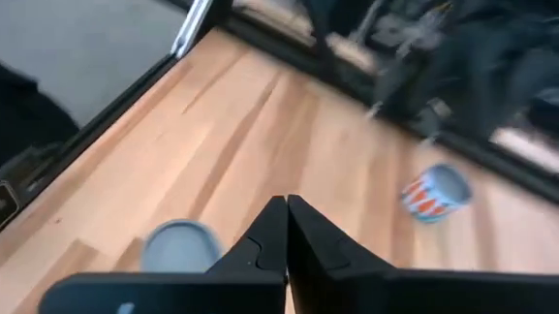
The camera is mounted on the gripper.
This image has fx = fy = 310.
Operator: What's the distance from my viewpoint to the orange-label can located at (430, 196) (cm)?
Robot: It's 40.5 cm away.
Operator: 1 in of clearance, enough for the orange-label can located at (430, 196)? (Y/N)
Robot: N
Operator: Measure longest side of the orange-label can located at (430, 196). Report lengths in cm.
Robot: It measures roughly 8.4 cm.
